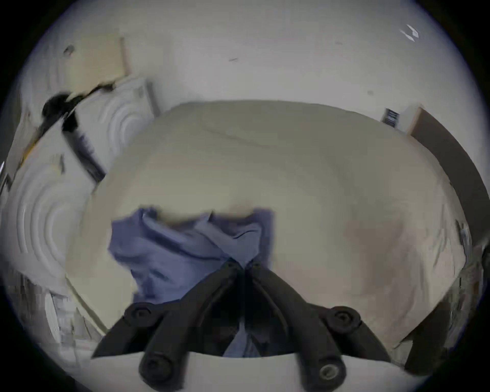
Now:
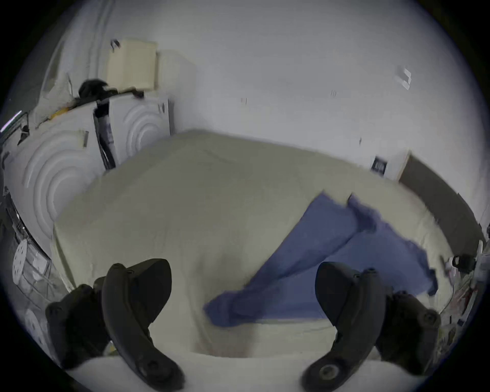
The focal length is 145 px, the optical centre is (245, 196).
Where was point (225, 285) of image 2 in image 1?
hidden
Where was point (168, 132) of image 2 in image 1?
[152, 114]
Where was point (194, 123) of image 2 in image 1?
[180, 98]
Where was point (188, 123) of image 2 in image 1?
[173, 99]
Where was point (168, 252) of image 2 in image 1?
hidden
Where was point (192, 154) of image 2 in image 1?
[188, 136]
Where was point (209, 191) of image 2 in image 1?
[223, 185]
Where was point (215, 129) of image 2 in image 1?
[205, 99]
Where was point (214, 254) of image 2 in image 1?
hidden
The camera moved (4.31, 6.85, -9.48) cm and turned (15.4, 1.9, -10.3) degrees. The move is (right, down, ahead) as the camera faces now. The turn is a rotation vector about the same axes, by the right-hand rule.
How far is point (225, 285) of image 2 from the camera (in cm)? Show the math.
In image 1: hidden, so can't triangulate
Depth ≈ 21.9 cm
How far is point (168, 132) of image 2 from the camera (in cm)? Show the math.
In image 1: (152, 114)
Lens distortion: too large to triangulate
Depth ≈ 100.1 cm
